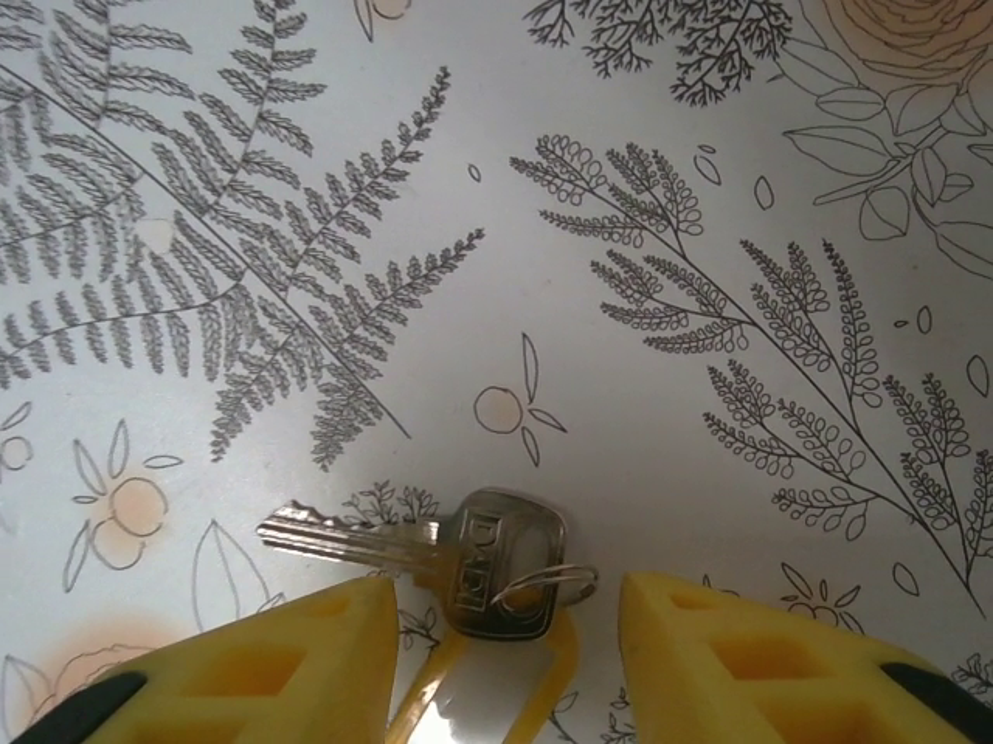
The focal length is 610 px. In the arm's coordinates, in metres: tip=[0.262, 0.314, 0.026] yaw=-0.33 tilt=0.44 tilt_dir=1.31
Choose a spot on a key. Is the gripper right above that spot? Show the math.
Key: at (501, 535)
Going straight down, the gripper lands at: (509, 580)
Error right in the picture: about -0.001 m
Error up in the picture: about 0.007 m
Picture right, in the arm's axes = (cos(yaw), sin(yaw)) = (cos(-0.33), sin(-0.33)) = (0.946, -0.324)
Picture up, in the arm's axes = (-sin(yaw), cos(yaw)) = (0.324, 0.946)
Move = error right * picture right + error up * picture up = -0.001 * (0.946, -0.324) + 0.007 * (0.324, 0.946) = (0.001, 0.007) m
Target = tip + move = (0.262, 0.314) + (0.001, 0.007) = (0.263, 0.321) m
Length of the move = sqrt(0.001^2 + 0.007^2) = 0.007 m
Lined up (within 0.02 m)? 0.007 < 0.02, so yes
